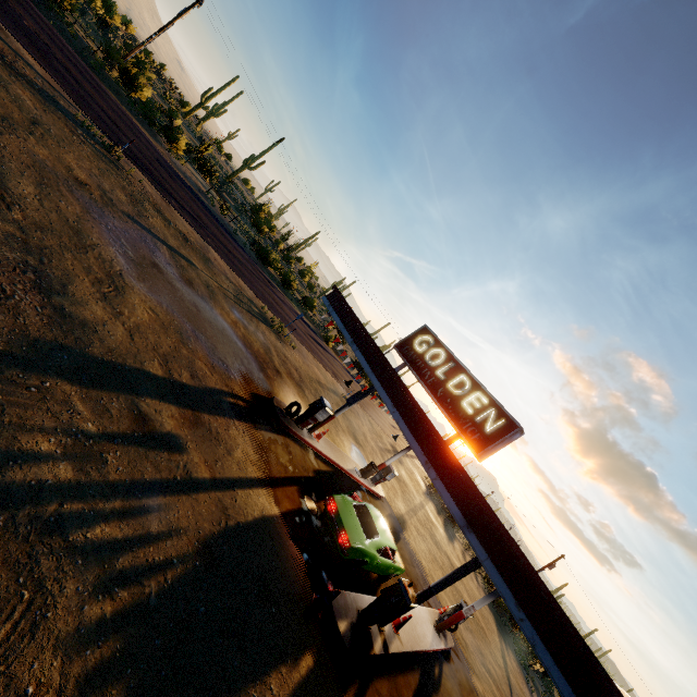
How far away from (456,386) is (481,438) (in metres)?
1.96

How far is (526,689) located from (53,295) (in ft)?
116

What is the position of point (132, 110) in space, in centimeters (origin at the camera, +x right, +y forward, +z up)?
(-1441, 2323, 1586)

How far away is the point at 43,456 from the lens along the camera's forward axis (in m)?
4.87

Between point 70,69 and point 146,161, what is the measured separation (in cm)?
455

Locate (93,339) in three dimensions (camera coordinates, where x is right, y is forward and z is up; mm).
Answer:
(-5238, 7148, 190)

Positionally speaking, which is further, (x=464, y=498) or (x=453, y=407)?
(x=453, y=407)

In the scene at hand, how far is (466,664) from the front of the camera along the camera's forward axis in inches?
641

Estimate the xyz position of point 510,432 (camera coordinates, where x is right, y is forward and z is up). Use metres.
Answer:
(4.64, 10.01, -2.42)

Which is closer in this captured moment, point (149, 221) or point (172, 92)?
point (149, 221)

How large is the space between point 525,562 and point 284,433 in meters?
8.96

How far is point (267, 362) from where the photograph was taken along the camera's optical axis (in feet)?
54.4

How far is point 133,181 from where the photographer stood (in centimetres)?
1488

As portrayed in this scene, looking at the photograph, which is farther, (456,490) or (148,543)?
(456,490)

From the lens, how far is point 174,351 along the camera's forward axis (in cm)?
978

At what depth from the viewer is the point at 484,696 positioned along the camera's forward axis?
15.6 metres

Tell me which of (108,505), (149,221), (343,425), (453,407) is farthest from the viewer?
(343,425)

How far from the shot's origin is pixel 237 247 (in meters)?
26.8

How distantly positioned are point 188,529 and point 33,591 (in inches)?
103

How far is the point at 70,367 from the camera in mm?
6250

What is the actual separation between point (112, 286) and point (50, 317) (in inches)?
106

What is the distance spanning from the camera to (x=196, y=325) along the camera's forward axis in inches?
477

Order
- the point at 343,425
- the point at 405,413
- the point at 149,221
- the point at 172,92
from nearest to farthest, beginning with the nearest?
the point at 405,413 → the point at 149,221 → the point at 343,425 → the point at 172,92
